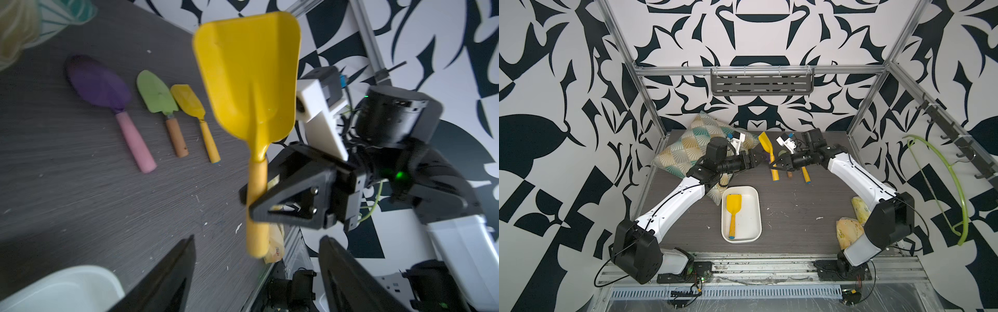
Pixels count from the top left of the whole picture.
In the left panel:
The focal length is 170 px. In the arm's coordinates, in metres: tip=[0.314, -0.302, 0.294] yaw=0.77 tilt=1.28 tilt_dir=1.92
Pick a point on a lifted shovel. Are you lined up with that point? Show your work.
Lifted shovel: at (251, 89)
Spot straight below the gripper: (84, 265)
Gap right in the image ≈ -0.018 m, ignoring height (the point only appears right of the landing spot because of the viewpoint)
Gap up in the image ≈ 0.099 m
Image right, in the arm's axes = (cos(yaw), sin(yaw)) = (cos(0.77), sin(0.77)) = (0.718, 0.696)
Image up, in the arm's axes = (-sin(yaw), cos(yaw)) = (-0.696, 0.718)
Move = gap right × image right + gap up × image up = -0.018 × (0.718, 0.696) + 0.099 × (-0.696, 0.718) = (-0.082, 0.059) m
Target = tip + move = (0.314, -0.302) + (-0.082, 0.059) = (0.232, -0.243) m
Distance to move = √((-0.082)² + 0.059²) = 0.101 m
Lined up (within 0.02 m)? 0.101 ≥ 0.02, so no
